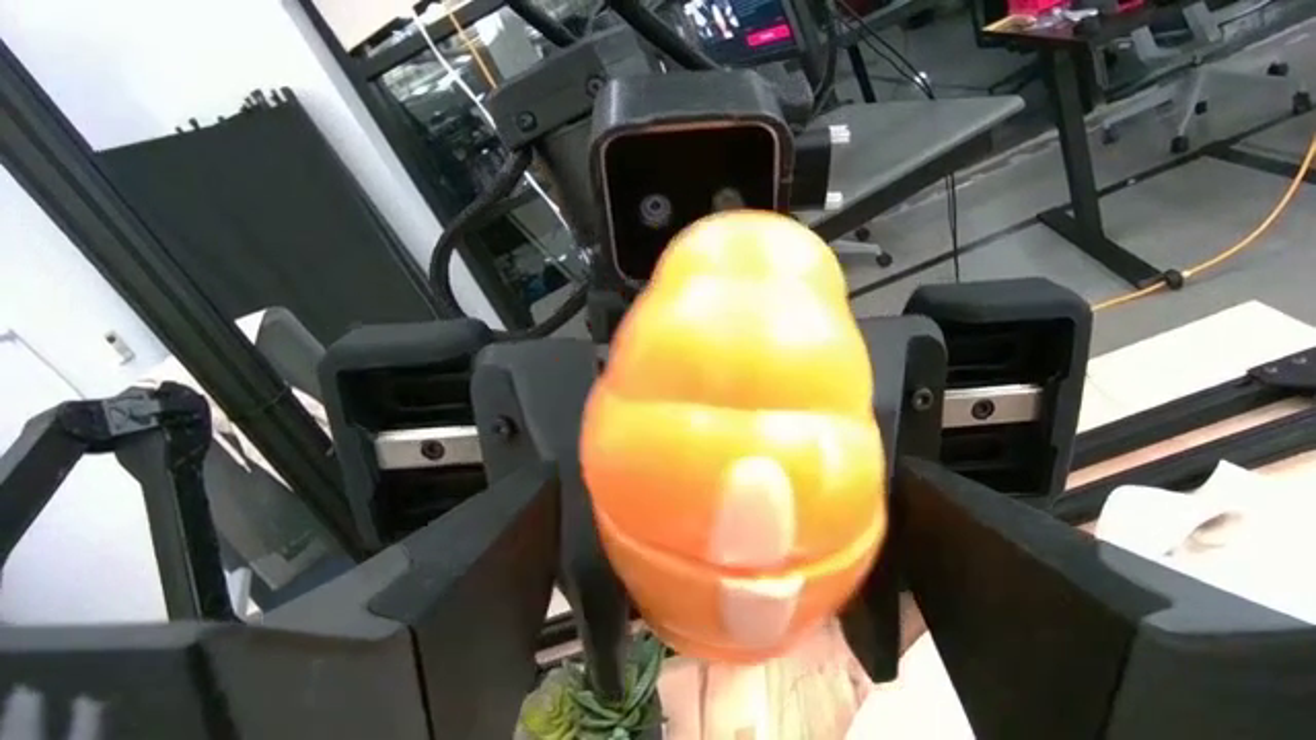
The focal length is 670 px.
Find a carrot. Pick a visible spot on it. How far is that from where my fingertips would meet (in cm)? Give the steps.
Where the fingertips would meet: at (735, 483), depth ≈ 10.9 cm
Carrot: at (735, 442), depth ≈ 8.0 cm
Forward = object depth − fingertip depth = 8.0 − 10.9 = -2.9 cm
Right of the fingertips ≈ -0.3 cm
Down from the fingertips ≈ -1.0 cm
Straight-line distance = √(forward² + right² + down²) = √((-2.9)² + (-0.3)² + (-1.0)²) = 3.1 cm
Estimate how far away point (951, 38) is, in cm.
358.8
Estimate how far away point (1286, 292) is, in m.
1.784
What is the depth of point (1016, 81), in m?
3.548
